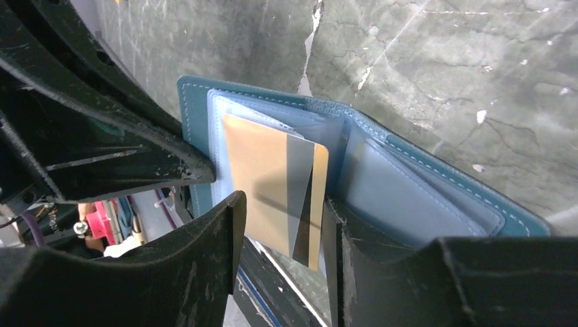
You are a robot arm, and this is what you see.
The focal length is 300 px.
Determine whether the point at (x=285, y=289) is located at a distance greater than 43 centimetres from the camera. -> Nope
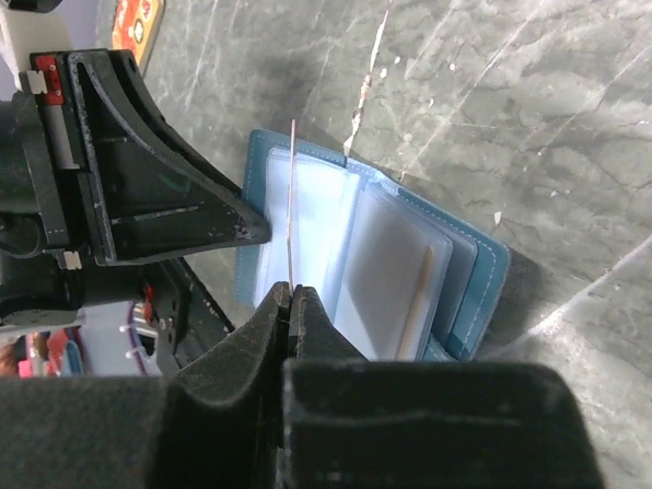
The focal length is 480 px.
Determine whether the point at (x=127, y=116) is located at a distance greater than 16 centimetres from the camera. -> Yep
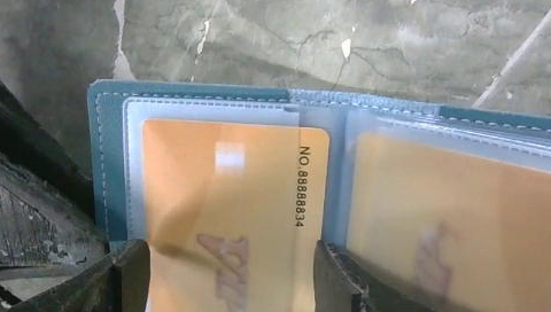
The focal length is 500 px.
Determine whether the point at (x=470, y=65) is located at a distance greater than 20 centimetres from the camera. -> Nope
